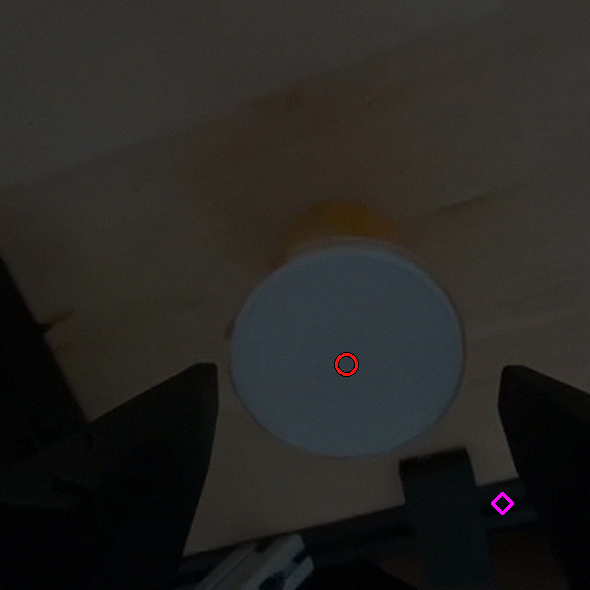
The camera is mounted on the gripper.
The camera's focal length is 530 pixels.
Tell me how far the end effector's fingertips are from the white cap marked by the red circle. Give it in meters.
0.017
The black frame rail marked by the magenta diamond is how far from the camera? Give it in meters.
0.193
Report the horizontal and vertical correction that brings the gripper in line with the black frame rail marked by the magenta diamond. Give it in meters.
right: 0.057, down: 0.080
